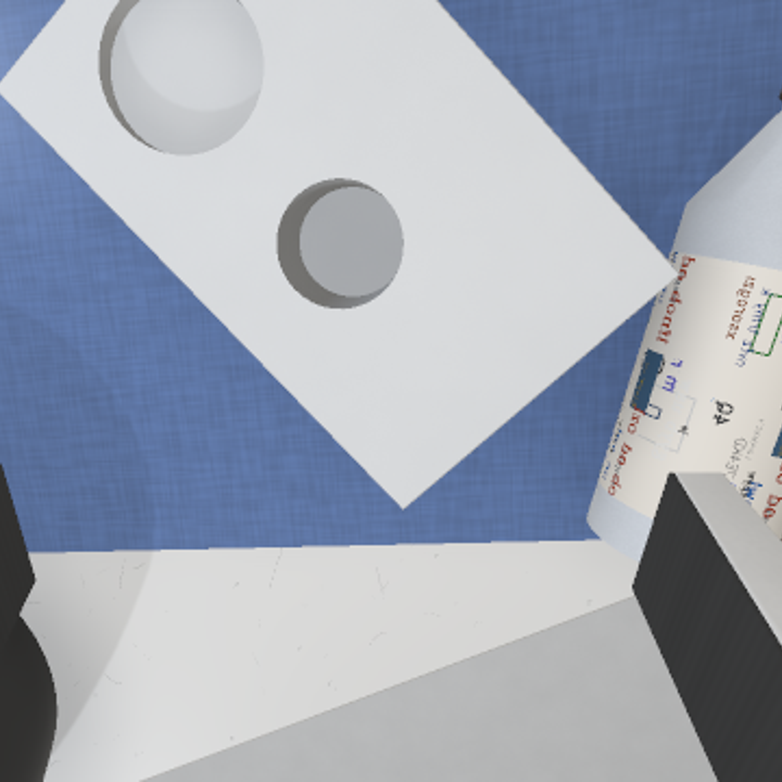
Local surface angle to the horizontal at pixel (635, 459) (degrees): 65
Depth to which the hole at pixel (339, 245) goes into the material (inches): 1.6
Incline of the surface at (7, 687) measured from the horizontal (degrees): 81
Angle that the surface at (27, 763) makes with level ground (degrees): 82
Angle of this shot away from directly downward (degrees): 13
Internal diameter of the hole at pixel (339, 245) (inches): 1.5
